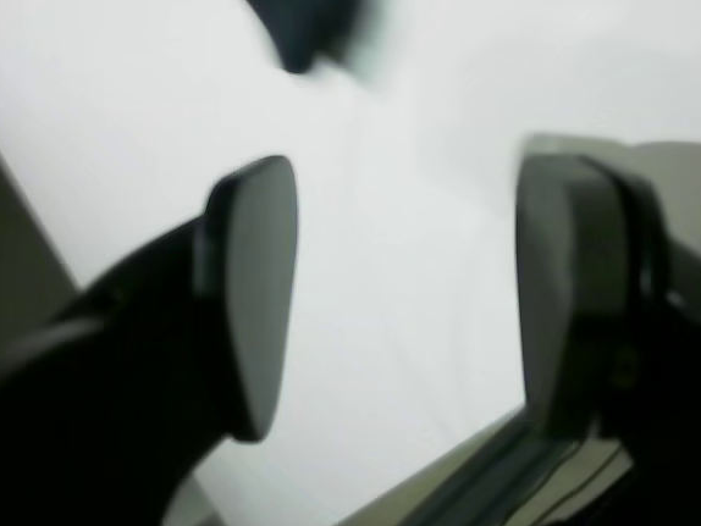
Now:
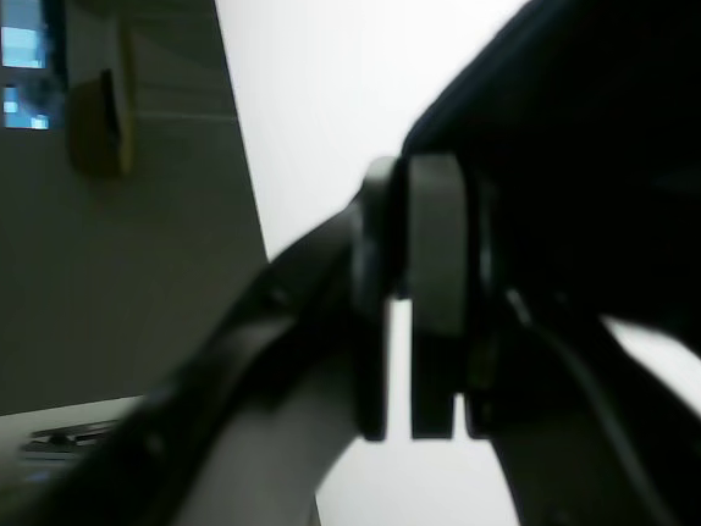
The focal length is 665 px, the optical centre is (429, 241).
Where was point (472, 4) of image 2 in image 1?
out of view
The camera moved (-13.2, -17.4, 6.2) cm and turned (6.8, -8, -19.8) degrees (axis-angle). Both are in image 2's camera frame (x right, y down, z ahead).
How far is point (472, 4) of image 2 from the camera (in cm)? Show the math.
Match in image 1: out of view, so can't triangulate
Depth by eye ≈ 30.0 cm
